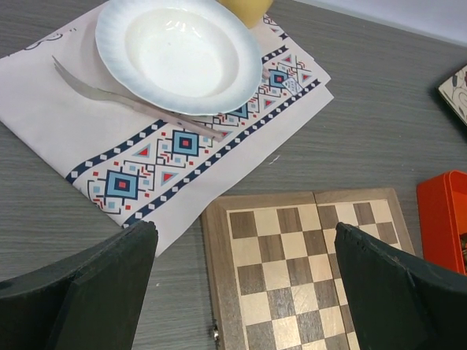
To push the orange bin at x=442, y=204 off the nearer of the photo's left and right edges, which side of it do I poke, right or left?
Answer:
Left.
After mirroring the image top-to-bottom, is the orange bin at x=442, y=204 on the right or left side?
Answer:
Right.
